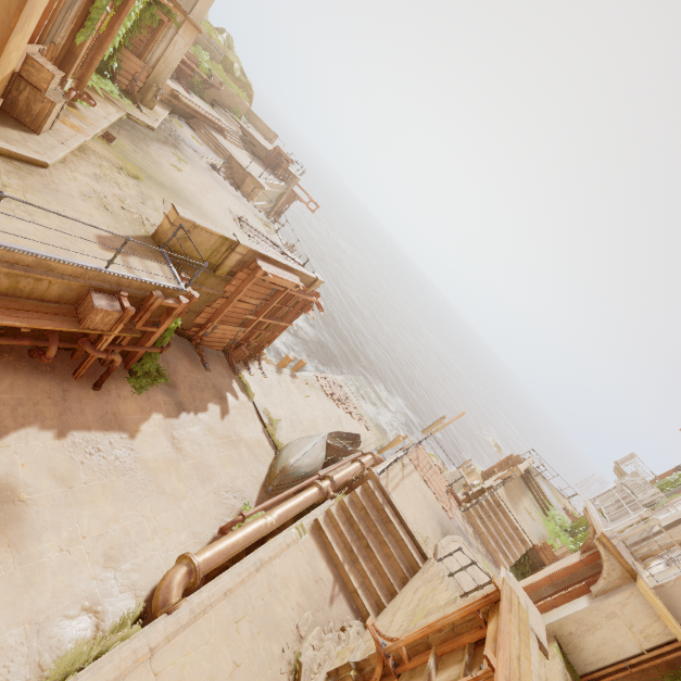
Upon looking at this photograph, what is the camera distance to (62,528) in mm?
6850

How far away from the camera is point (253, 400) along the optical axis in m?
15.3

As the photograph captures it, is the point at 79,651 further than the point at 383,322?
No

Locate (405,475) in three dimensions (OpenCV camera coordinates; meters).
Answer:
(2.55, 5.26, 13.60)

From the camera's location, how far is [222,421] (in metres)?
12.7

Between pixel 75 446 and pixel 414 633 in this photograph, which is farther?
pixel 75 446

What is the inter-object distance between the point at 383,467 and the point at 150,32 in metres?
21.1

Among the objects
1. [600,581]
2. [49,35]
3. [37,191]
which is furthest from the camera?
[49,35]

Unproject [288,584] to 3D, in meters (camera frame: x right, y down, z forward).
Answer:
(-1.23, 5.77, 8.26)

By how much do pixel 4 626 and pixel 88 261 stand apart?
21.2 ft

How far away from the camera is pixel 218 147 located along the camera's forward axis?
23473 mm

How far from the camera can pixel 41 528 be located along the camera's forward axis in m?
6.58

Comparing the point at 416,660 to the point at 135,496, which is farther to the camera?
the point at 135,496

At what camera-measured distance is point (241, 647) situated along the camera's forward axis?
21.8 ft

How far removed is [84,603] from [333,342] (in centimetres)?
3384

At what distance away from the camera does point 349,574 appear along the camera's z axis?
31.6ft

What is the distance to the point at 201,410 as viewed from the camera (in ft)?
40.1

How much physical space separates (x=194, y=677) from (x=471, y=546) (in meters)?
11.3

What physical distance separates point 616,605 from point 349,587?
632cm

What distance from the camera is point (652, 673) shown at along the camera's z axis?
7.36 m

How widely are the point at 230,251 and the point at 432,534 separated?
1199cm

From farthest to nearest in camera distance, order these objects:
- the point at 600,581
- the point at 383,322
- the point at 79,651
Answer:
the point at 383,322 > the point at 600,581 > the point at 79,651

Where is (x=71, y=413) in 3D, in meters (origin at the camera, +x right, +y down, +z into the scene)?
(-6.31, 1.71, 8.19)
